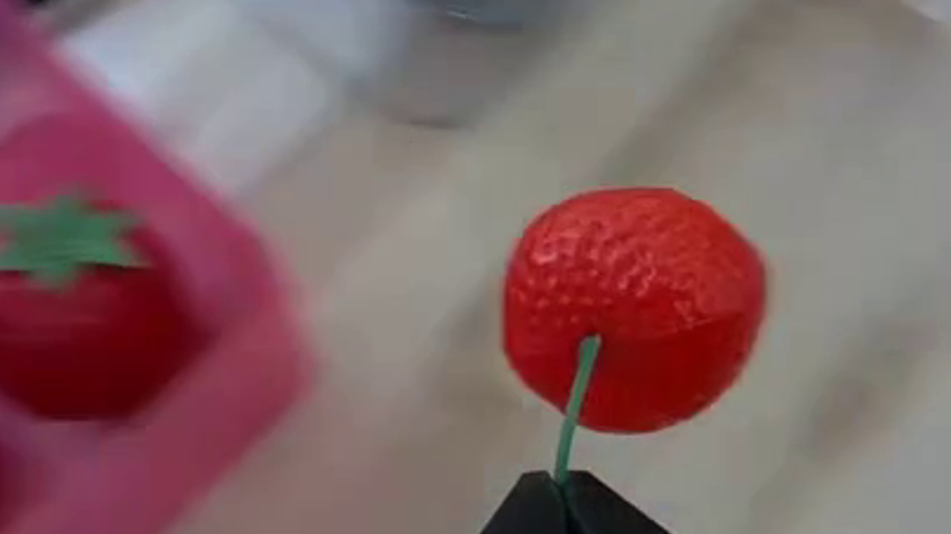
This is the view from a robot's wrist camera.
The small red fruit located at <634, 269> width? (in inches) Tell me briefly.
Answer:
To grasp the small red fruit located at <634, 269>, the gripper must open about 1.5 inches.
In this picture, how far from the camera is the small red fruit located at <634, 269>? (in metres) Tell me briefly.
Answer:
The camera is separated from the small red fruit located at <634, 269> by 0.105 metres.
